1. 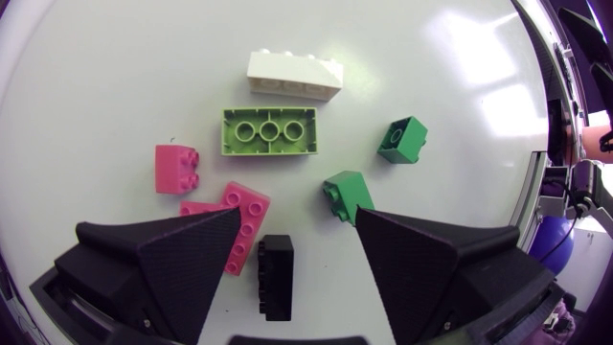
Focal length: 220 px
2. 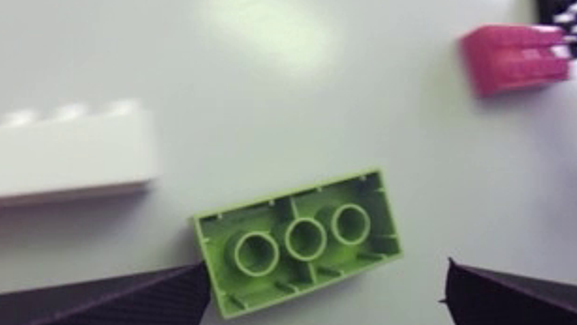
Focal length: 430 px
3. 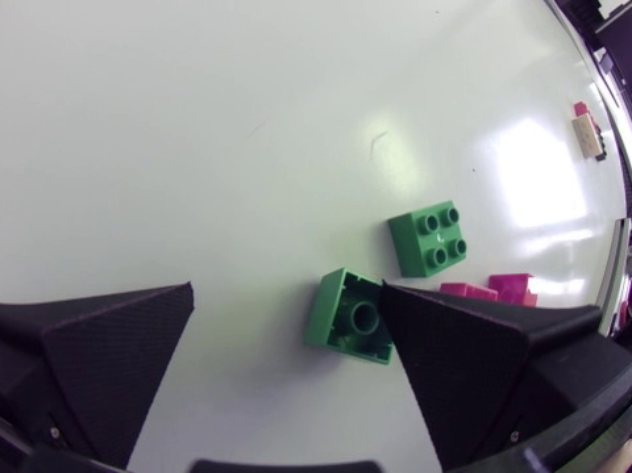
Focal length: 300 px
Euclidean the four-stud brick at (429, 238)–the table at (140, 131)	13.9 cm.
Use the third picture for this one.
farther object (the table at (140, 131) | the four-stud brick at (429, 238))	The four-stud brick.
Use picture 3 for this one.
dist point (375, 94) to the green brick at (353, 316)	12.0 cm.
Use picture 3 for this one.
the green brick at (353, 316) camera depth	11.7 cm.
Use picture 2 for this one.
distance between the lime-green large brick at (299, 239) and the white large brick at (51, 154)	7.9 cm.
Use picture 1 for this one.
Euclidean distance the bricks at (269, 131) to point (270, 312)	13.0 cm.
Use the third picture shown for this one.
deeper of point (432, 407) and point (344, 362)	Point (344, 362).
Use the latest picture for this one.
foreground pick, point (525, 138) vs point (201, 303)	Point (201, 303).
